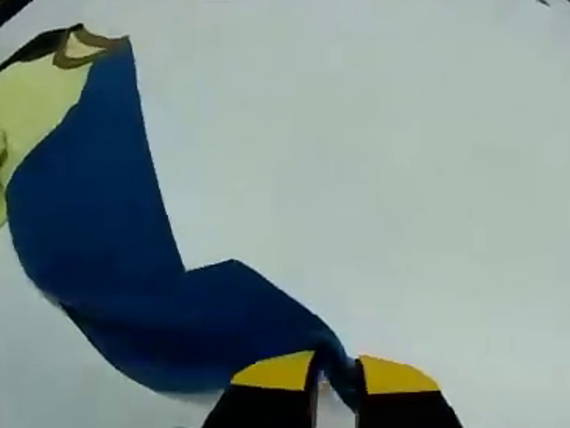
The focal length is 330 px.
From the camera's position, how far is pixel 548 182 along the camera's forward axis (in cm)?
22.8

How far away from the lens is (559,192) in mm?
222

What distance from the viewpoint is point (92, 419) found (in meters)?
0.169

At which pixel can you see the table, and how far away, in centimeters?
[429, 129], 26.0 centimeters

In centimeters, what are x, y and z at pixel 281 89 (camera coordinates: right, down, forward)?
(-0.5, -11.5, 29.0)

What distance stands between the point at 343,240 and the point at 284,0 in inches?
13.47

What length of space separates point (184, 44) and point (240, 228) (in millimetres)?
252

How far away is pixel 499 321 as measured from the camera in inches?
7.17

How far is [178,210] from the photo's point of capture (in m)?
0.239

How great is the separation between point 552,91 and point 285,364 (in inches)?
16.69

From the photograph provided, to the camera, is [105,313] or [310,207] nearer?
[105,313]

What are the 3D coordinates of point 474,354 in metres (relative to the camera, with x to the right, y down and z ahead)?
(0.121, 0.093, 0.175)

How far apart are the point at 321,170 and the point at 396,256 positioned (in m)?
0.085

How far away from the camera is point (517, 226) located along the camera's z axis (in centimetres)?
21.2

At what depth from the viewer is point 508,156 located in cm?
24.3

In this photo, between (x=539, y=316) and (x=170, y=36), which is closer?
(x=539, y=316)

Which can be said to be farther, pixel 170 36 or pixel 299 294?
pixel 170 36

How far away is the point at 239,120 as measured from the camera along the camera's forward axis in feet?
0.904

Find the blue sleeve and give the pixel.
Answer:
[197, 313]
